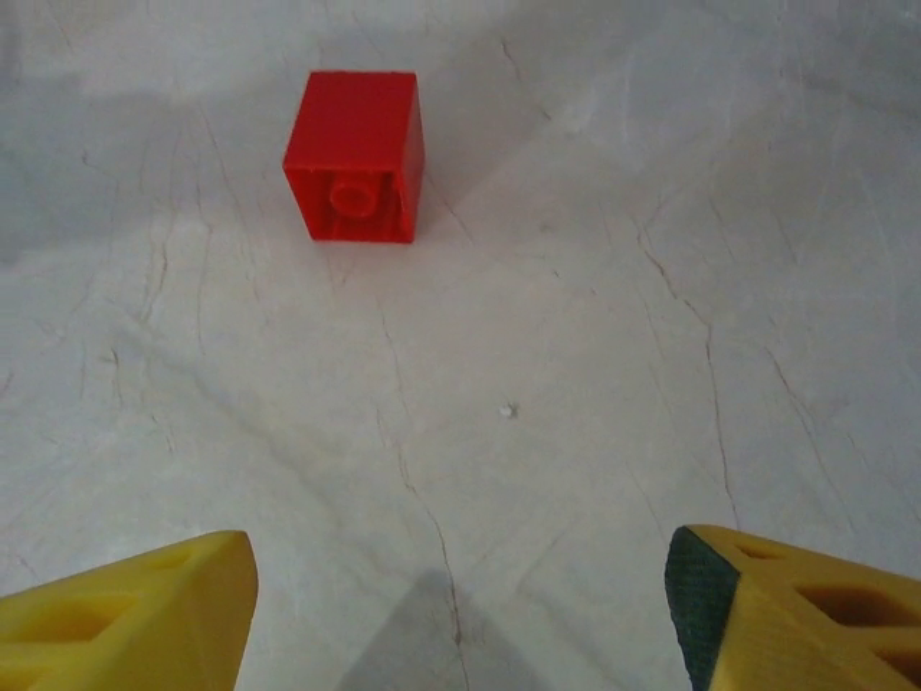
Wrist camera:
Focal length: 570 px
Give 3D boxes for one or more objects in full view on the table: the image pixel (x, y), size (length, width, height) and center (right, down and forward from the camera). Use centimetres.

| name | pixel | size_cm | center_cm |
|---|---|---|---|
| red toy block | [354, 157] | [3.7, 3.4, 3.1] | [-2.8, -5.5, 16.8] |

